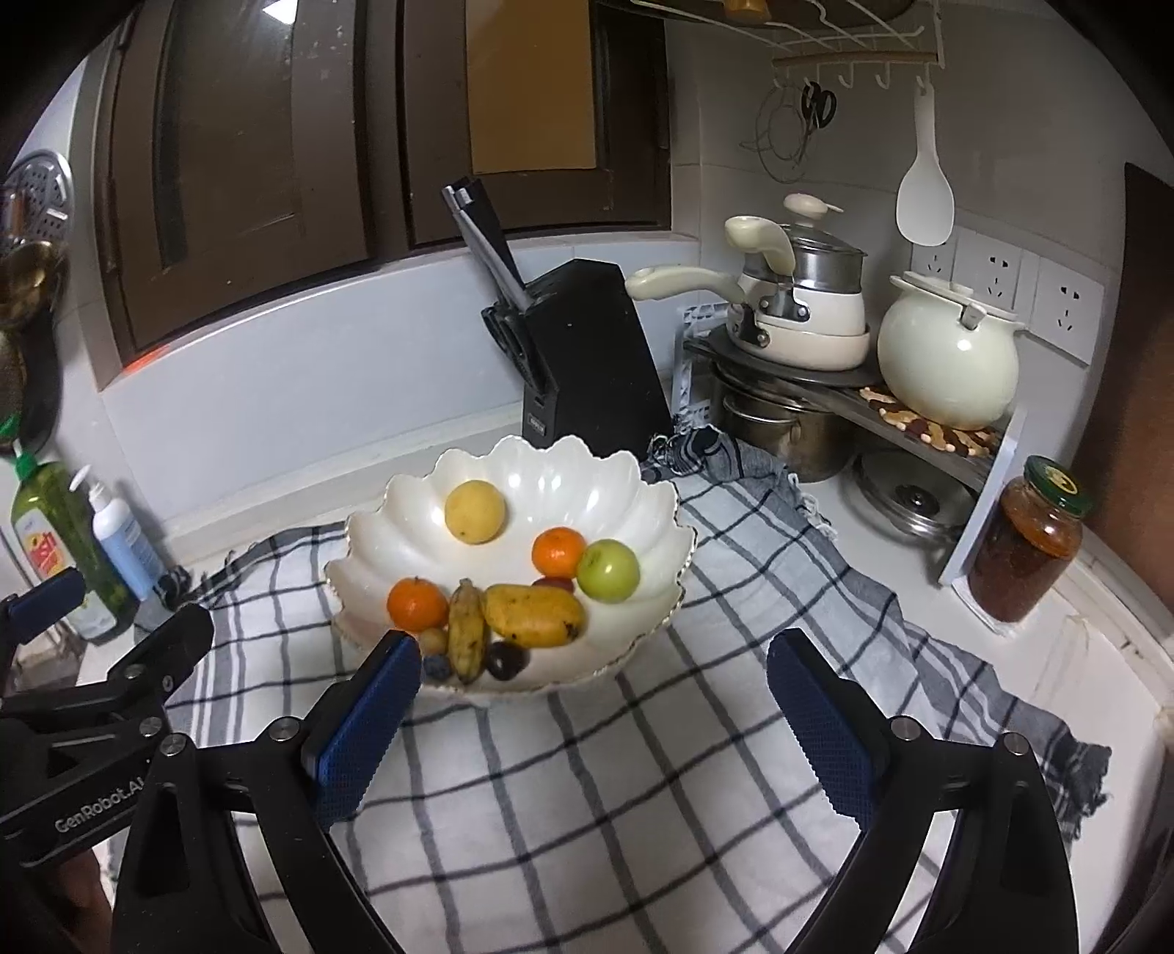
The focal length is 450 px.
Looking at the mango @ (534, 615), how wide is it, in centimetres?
4.5 cm
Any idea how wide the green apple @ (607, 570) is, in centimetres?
4.7 cm
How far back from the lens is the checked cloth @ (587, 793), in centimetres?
24.0 cm
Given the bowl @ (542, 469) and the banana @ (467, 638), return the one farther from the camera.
the bowl
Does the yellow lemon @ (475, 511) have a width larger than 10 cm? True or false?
false
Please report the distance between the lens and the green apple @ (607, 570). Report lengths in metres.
0.334 m
